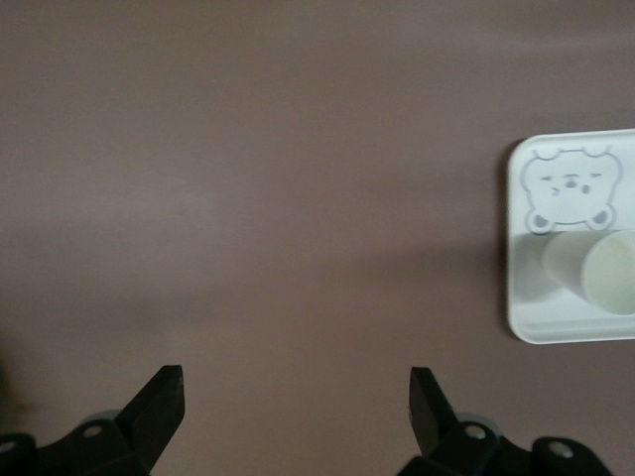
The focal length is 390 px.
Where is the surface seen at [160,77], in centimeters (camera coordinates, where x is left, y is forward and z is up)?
(16.8, 40.0, 17.2)

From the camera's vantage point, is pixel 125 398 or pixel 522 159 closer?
pixel 522 159

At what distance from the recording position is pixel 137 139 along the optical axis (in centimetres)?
40.8

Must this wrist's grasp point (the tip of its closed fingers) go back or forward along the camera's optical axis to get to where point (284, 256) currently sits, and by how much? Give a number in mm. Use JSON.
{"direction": "forward", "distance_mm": 256}

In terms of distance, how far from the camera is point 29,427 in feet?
1.490

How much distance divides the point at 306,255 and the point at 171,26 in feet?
0.905

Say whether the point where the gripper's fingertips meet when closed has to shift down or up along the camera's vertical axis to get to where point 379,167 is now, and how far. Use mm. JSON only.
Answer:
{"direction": "up", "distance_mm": 141}

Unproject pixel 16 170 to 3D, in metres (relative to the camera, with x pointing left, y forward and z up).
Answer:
(0.332, 0.416, 0.079)

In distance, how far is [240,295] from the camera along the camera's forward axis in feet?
1.399

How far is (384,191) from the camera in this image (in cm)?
40.8

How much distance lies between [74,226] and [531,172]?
496 mm

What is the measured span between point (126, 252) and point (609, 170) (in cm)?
52.5

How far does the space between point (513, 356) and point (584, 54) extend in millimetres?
326

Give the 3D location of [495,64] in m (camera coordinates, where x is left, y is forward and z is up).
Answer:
(-0.179, 0.390, 0.181)

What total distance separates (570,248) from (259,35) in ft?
1.227

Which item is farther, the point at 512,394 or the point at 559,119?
the point at 512,394

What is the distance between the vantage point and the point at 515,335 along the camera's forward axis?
1.393ft

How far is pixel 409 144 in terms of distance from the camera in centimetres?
40.2

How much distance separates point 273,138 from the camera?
405mm

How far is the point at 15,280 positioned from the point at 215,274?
0.230 meters

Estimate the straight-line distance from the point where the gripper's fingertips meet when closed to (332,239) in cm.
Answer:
26.1

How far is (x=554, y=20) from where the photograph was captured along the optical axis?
38.3cm

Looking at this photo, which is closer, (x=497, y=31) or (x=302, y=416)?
(x=497, y=31)

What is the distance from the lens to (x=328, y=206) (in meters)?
0.412

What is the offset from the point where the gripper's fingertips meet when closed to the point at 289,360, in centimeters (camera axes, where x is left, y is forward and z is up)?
(2.5, 27.0, -7.2)
